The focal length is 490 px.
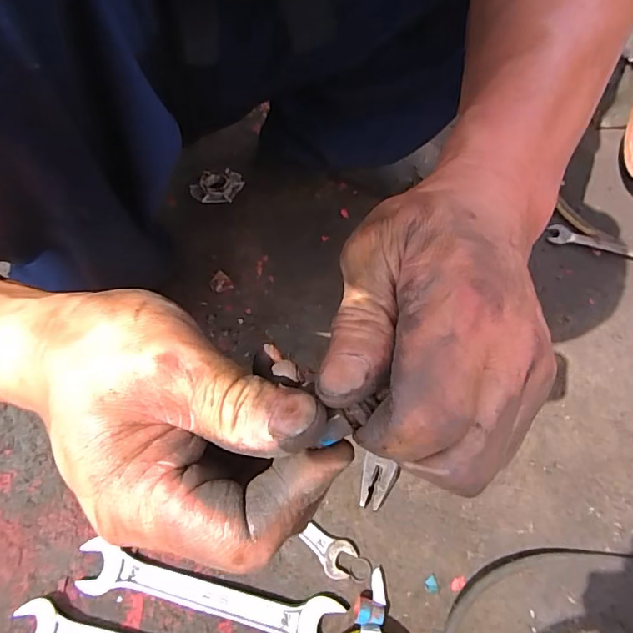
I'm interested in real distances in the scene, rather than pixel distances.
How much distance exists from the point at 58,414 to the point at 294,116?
47.2 cm

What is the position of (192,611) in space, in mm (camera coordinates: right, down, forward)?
(-99, 235, 376)

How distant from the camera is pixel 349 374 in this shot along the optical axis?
14.7 cm

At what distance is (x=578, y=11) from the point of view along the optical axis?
22.8 cm

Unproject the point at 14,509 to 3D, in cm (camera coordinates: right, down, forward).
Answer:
(-26.2, 16.7, 41.1)

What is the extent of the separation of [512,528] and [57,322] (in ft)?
1.316

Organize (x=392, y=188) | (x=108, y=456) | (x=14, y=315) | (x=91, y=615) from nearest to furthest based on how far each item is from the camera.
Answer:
(x=108, y=456) < (x=14, y=315) < (x=91, y=615) < (x=392, y=188)

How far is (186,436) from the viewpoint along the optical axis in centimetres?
15.5

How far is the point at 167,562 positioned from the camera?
0.395 m

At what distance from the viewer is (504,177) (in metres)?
0.202

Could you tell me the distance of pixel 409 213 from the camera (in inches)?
6.56

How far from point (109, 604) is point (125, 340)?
33.2 centimetres

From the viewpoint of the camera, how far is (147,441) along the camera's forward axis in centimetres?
14.5

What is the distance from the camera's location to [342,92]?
52.6 cm

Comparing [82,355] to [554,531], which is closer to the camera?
[82,355]

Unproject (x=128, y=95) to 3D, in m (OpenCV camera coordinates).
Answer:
(-0.065, -0.076, 0.172)

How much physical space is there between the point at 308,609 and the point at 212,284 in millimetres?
328

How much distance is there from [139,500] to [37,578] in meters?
0.344

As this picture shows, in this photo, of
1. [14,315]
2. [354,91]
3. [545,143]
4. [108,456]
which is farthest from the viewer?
[354,91]

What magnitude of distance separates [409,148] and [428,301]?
1.415 ft

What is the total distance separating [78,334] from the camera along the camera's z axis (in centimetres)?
15.6

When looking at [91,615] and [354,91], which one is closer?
[91,615]

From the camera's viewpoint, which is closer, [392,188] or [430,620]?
[430,620]
